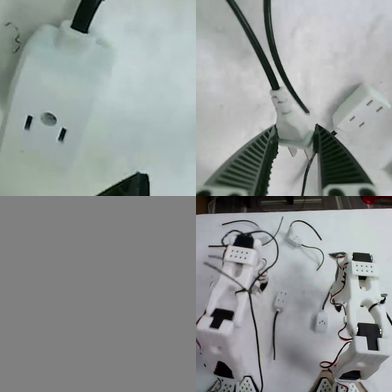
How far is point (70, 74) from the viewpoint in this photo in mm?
145

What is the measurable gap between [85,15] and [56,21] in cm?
2.0

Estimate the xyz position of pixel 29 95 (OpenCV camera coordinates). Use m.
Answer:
(-0.021, -0.001, 0.152)

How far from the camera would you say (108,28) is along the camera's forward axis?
0.505 feet

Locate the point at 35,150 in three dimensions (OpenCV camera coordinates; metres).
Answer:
(-0.022, 0.018, 0.166)

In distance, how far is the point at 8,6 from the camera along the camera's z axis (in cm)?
15.9

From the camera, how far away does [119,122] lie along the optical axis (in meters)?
0.176

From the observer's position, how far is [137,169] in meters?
0.188

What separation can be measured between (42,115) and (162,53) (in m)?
0.045

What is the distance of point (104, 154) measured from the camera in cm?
18.8

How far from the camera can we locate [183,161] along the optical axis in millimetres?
180

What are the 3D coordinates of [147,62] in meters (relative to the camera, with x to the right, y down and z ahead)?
(0.017, -0.012, 0.158)

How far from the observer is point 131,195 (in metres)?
0.120

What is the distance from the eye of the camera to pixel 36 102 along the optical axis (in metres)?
0.153
